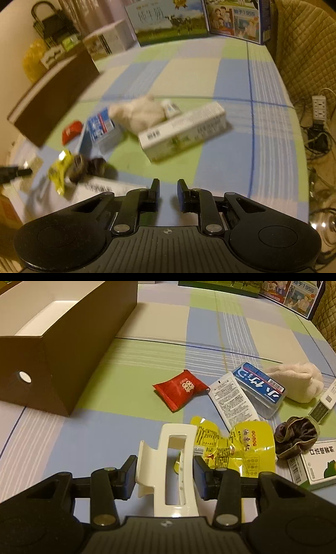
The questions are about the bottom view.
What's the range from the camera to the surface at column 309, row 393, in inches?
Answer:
10.8 in
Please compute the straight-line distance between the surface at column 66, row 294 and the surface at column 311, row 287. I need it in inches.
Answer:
29.5 in
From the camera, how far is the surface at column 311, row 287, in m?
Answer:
0.463 m
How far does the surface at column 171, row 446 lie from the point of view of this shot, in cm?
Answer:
17.2 cm
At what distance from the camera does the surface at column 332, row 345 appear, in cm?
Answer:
68.2 cm
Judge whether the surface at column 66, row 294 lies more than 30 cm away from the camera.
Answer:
Yes
